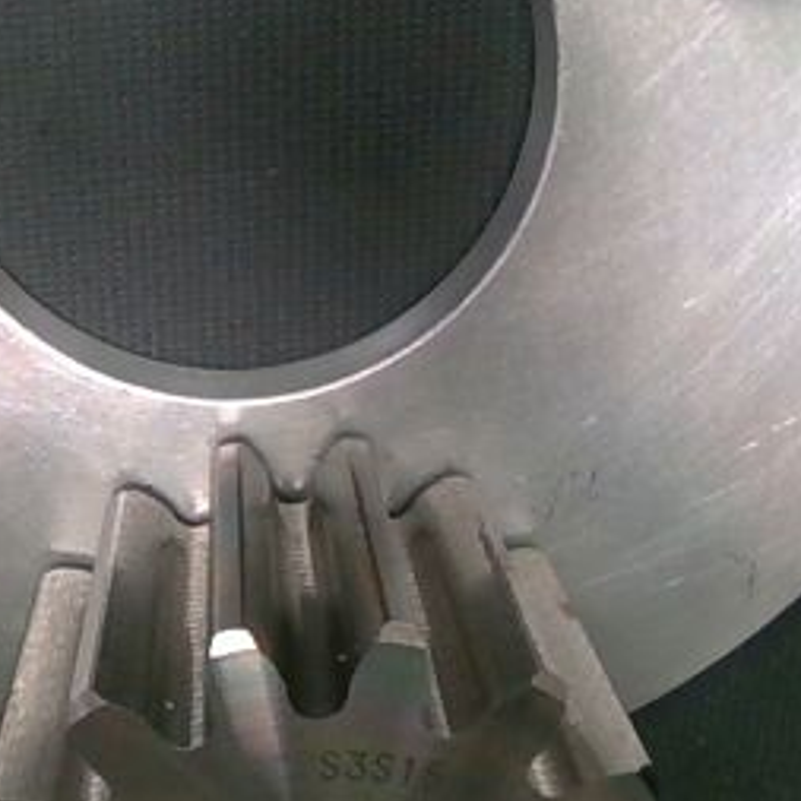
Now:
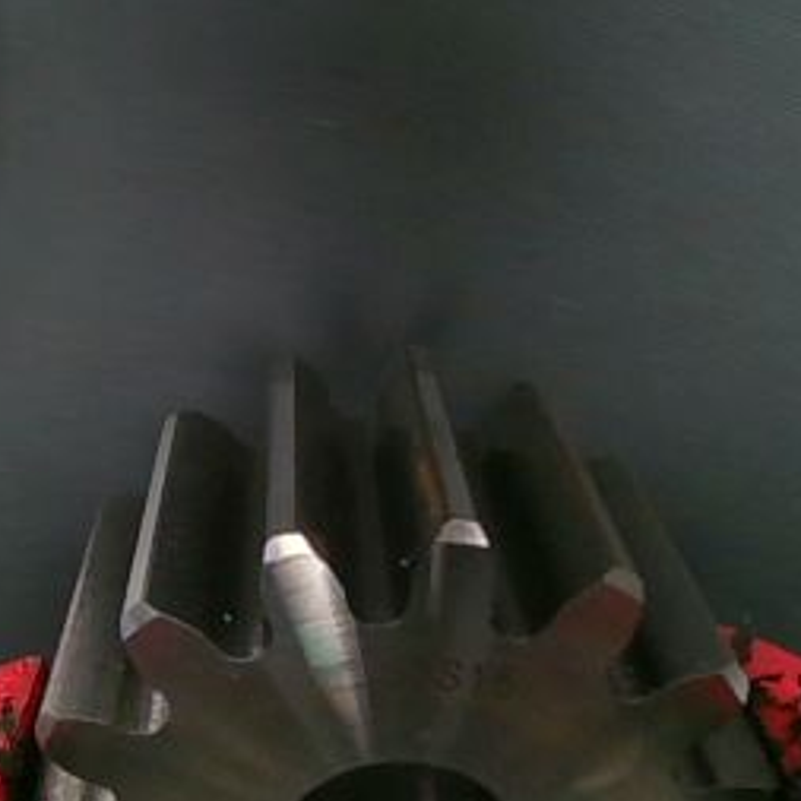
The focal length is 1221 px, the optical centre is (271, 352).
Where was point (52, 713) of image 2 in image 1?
on the gripper
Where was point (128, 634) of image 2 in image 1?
on the gripper
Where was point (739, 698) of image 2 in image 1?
on the gripper
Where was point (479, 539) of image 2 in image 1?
on the gripper
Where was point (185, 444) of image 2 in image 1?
on the gripper
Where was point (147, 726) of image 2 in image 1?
on the gripper
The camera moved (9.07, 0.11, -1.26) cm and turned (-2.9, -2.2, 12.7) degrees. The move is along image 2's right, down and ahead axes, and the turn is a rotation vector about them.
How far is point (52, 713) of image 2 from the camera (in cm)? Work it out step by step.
Match in image 1: it moves with the camera, so can't triangulate
Depth ~ 7.6 cm
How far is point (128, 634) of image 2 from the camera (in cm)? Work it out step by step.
Match in image 1: it moves with the camera, so can't triangulate
Depth ~ 7.3 cm
